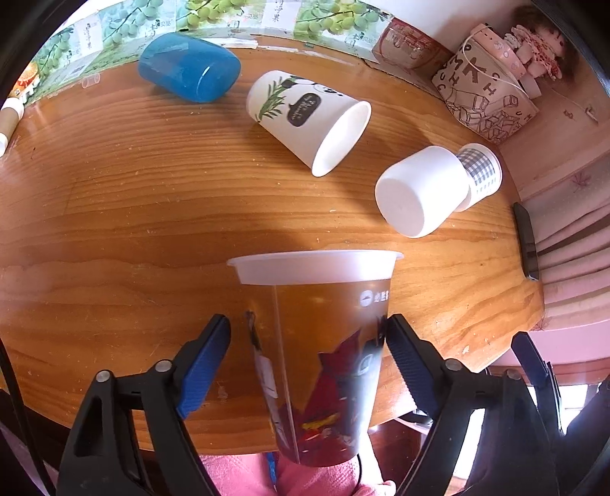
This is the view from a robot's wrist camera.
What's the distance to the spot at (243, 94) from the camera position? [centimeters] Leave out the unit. 19.9
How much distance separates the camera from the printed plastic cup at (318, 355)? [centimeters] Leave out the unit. 7.9
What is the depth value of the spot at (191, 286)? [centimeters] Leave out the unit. 14.3
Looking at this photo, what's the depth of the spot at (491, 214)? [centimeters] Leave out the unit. 27.4
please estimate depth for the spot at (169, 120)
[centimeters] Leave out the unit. 16.9
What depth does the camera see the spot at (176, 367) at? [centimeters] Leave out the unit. 6.9
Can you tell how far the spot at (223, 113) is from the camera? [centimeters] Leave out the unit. 18.6
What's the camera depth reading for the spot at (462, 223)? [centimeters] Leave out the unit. 24.0
